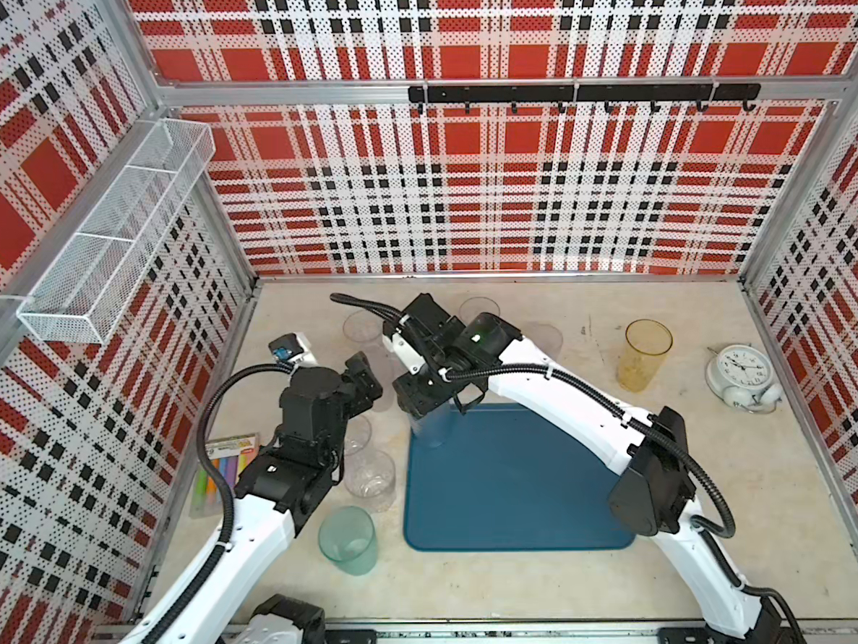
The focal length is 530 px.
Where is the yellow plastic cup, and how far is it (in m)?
(645, 346), 0.933 m
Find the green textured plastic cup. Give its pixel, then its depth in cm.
(348, 541), 84.9 cm
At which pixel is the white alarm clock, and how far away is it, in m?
(740, 375), 1.009 m
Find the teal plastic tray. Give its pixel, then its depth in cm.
(478, 477), 91.1 cm
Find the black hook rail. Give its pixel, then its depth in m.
(462, 94), 0.897 m
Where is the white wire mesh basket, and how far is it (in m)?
(95, 276), 0.715 m
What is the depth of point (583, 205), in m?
1.146
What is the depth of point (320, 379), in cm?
60.4
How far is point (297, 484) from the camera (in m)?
0.559
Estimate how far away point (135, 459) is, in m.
0.875
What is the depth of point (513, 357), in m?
0.602
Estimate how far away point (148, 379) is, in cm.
91.4
